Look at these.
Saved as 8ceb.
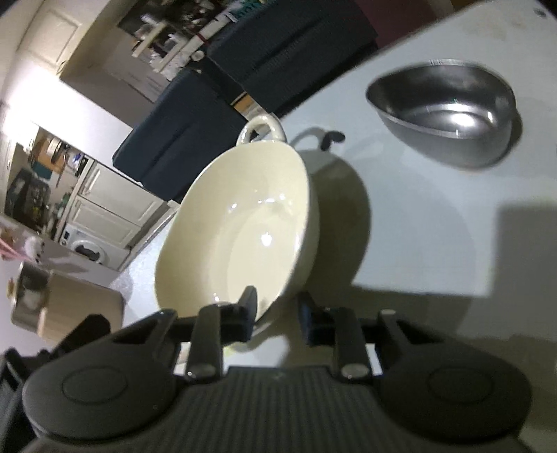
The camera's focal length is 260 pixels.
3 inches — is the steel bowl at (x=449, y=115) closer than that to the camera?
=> no
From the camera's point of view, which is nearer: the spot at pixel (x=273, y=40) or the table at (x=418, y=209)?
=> the table at (x=418, y=209)
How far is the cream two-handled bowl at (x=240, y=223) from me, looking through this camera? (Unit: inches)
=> 10.2 inches
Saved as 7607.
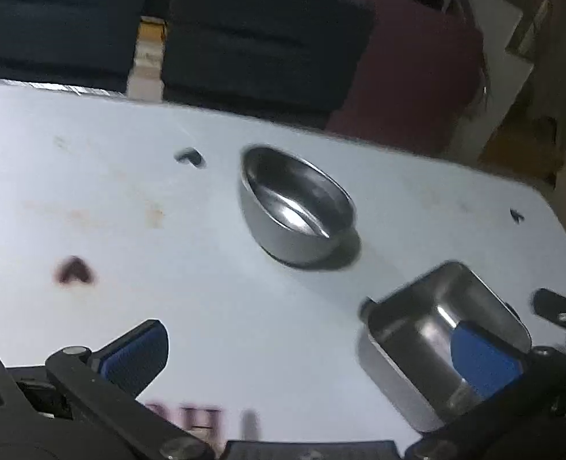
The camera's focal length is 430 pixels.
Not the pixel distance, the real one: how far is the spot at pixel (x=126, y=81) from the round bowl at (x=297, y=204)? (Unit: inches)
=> 24.5 inches
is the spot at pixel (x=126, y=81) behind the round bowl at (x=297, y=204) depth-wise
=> yes
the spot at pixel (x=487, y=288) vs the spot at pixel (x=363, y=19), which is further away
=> the spot at pixel (x=363, y=19)
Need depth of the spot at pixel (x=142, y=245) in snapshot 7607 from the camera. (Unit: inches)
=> 13.1 inches
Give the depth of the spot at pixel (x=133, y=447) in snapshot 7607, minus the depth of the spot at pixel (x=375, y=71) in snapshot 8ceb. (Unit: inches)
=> -7.5 inches
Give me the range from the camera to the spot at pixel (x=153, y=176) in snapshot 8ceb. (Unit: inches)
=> 29.1 inches
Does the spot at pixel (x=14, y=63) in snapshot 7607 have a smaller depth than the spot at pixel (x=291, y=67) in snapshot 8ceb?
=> no
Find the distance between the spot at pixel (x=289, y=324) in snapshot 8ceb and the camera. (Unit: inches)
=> 7.9 inches
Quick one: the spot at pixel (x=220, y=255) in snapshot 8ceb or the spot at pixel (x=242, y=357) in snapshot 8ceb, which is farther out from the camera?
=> the spot at pixel (x=220, y=255) in snapshot 8ceb
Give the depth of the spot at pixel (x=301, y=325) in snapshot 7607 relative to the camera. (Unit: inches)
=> 12.6 inches
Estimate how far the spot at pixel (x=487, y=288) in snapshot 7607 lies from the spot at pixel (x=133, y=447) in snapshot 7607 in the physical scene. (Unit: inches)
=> 12.8 inches
